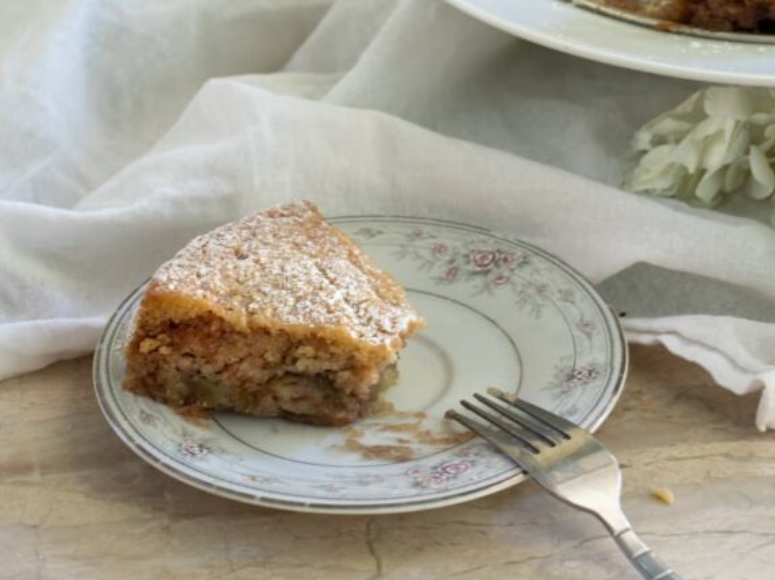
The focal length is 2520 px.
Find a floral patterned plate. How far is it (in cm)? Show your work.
Location: (439, 366)
Endpoints: (149, 460), (613, 316)
Apparent size = sqrt((613 - 149)^2 + (460 - 316)^2) = 486 px
Actual size ≈ 14.6 cm
Depth = focal length * actual size / apparent size = 2520 * 14.6 / 486 = 75.7 cm
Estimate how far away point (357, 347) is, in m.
0.735
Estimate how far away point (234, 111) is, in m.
0.868
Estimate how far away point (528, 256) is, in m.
0.809
